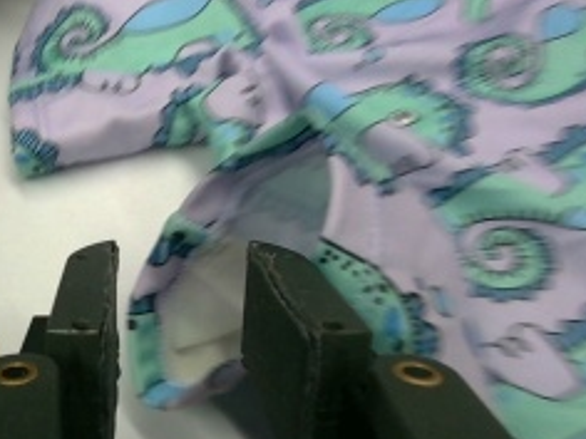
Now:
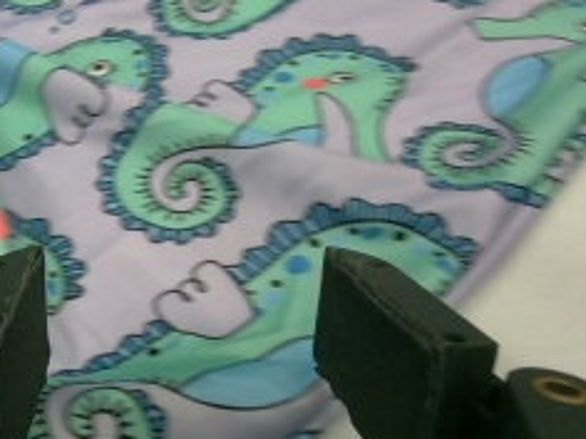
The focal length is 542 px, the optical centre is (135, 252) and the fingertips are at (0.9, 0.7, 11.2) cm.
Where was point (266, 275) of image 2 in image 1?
out of view
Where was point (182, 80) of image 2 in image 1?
[487, 143]
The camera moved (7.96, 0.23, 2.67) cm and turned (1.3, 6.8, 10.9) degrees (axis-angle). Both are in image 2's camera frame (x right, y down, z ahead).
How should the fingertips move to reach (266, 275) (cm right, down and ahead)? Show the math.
In image 1: out of view, so can't triangulate
Depth by eye ≈ 14.1 cm
Right of the camera = (x − centre x) × depth / focal length = (266 − 135) × 14.1 / 542 = 3.4 cm
Down from the camera = (y − centre y) × depth / focal length = (275 − 252) × 14.1 / 542 = 0.6 cm
From the fingertips = (right, down, depth) − fingertips = (3.4, 0.6, 14.1) − (0.9, 0.7, 11.2) = (2.5, -0.1, 2.9) cm
If I closed now, would that point be between the fingertips? no
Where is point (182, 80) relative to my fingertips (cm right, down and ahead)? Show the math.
In image 1: (487, 143)
Lens distortion: small
With the camera's turn undone = (487, 143) rotated by (-1.3, -6.8, -10.9) degrees = (377, 108)
Parallax in x = 377 − 182 = 195 px
Pixels from centre = 377 − 135 = 242 px
Depth = (focal length × move right − pixels from centre × move ahead) / parallax = (542 × 7.96 − 242 × 2.67) / 195 = (4314.32 − 646.14) / 195 = 3668.18 / 195 = 18.8 cm
Right of the camera = (x − centre x) × depth / focal length = (182 − 135) × 18.8 / 542 = 1.6 cm
Down from the camera = (y − centre y) × depth / focal length = (80 − 252) × 18.8 / 542 = -6.0 cm
From the fingertips = (right, down, depth) − fingertips = (1.6, -6.0, 18.8) − (0.9, 0.7, 11.2) = (0.7, -6.7, 7.6) cm
If I closed now, would that point be between the fingertips? no
